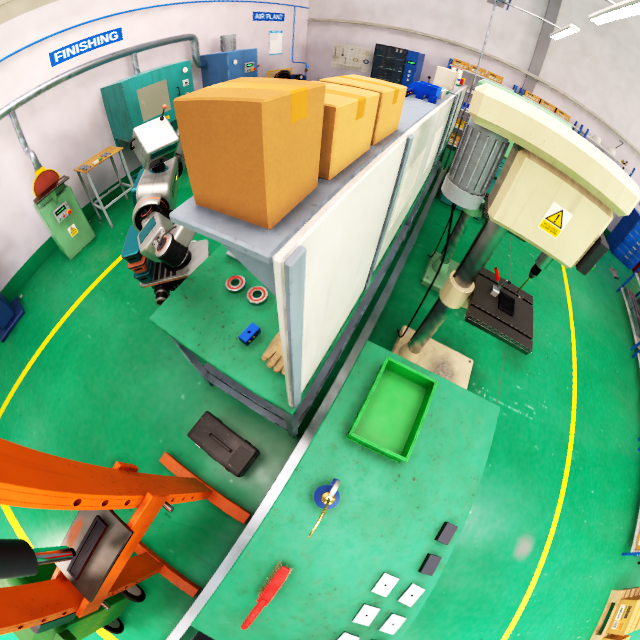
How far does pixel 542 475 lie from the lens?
4.869ft

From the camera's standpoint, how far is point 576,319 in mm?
2377

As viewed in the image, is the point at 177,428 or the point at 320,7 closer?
the point at 177,428

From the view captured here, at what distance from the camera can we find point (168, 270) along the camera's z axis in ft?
5.154

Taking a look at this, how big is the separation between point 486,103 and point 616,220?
274.92 inches

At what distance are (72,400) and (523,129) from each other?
301.3 centimetres

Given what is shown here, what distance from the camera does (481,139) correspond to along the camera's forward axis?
26.21 inches

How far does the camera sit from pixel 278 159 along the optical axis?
0.292 metres

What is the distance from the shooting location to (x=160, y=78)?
194.0 centimetres

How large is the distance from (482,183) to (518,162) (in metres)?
0.167

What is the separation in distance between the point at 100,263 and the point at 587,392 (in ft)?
17.369

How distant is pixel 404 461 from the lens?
0.779m

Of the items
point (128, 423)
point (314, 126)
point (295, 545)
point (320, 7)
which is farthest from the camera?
point (320, 7)

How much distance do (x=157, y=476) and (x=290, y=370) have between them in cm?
90.9

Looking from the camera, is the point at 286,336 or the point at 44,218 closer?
the point at 286,336

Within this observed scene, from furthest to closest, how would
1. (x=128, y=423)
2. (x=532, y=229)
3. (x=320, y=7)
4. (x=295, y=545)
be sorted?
1. (x=320, y=7)
2. (x=128, y=423)
3. (x=532, y=229)
4. (x=295, y=545)

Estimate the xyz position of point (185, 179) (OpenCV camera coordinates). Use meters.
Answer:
(-1.824, -1.905, 3.163)

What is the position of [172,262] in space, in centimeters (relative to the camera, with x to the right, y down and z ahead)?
(-49.5, -19.3, 83.6)

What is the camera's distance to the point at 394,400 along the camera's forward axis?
956 millimetres

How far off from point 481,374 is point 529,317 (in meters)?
0.944

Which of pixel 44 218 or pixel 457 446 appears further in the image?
pixel 44 218

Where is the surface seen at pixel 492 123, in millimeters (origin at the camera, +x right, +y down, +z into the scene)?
(510, -580, 571)

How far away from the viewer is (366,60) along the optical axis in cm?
402.1
